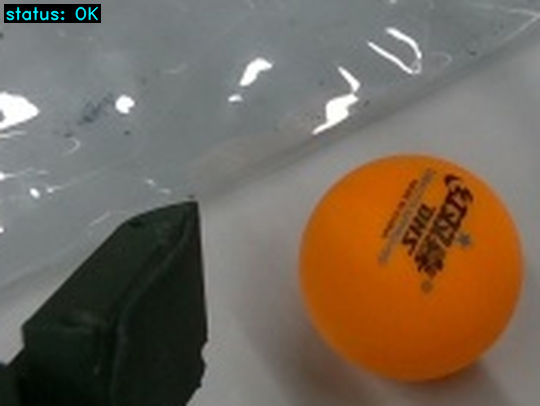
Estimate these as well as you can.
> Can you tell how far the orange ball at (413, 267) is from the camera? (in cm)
The camera sees the orange ball at (413, 267) at a depth of 9.9 centimeters.
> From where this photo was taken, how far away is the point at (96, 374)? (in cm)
Relative to the camera, the point at (96, 374) sits at a depth of 6.6 centimeters.
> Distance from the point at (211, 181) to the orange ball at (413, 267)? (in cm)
A string stretched from the orange ball at (413, 267) to the point at (211, 181) would measure 6.6 centimeters.
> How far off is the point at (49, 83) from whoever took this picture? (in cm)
Relative to the camera, the point at (49, 83) sits at a depth of 17.0 centimeters.
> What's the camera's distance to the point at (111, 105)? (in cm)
Relative to the camera, the point at (111, 105) sits at a depth of 16.6 centimeters.
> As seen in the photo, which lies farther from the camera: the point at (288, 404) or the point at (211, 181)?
Between the point at (288, 404) and the point at (211, 181), the greater distance from the camera belongs to the point at (211, 181).
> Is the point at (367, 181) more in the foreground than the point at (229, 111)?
Yes
